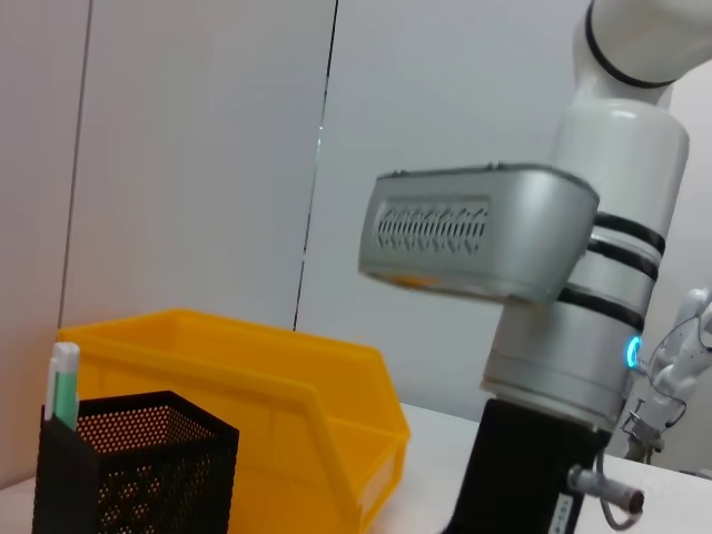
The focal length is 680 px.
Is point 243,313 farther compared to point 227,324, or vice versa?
point 243,313

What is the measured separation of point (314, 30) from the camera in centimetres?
79.4

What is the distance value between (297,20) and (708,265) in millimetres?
1977

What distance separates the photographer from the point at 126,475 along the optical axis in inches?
11.74

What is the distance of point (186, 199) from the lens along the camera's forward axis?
618 millimetres

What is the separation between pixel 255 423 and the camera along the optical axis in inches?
16.18

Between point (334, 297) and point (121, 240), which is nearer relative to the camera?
point (121, 240)

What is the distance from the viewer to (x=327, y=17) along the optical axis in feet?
2.689

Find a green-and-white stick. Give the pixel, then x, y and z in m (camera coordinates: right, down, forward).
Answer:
(61, 384), at (-0.135, 0.054, 0.322)

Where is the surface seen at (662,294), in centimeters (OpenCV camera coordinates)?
(106.2, 8.2, 231.5)

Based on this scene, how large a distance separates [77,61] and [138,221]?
13.7 cm

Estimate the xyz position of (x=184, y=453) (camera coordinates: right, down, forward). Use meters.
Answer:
(-0.076, 0.085, 0.316)

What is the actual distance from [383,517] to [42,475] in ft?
0.857

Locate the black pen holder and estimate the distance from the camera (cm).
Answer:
[145,467], 30.3 cm

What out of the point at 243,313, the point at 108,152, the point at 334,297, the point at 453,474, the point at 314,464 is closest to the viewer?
the point at 314,464

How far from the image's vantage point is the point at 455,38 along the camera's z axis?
805 millimetres

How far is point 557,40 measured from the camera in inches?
30.64

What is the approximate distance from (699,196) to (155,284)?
2.141m

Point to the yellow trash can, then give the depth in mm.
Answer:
(279, 379), 402 mm

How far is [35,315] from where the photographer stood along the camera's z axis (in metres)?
0.478
